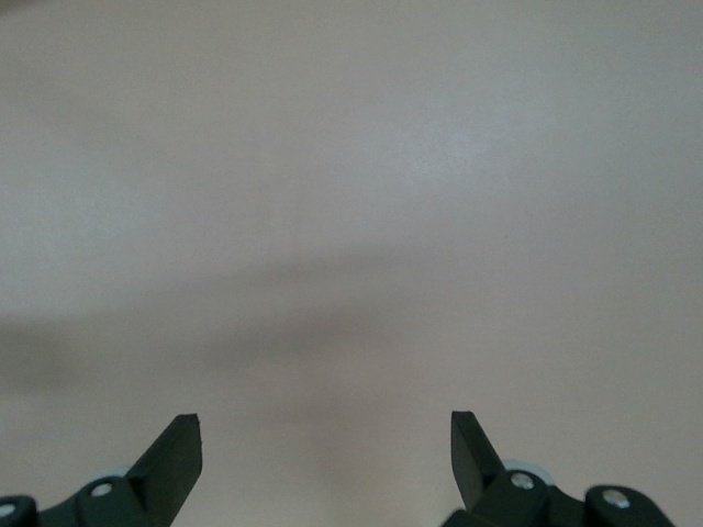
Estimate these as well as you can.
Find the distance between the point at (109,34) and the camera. 22.9 inches
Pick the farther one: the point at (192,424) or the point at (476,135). the point at (476,135)
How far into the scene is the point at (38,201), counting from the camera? 24.8 inches
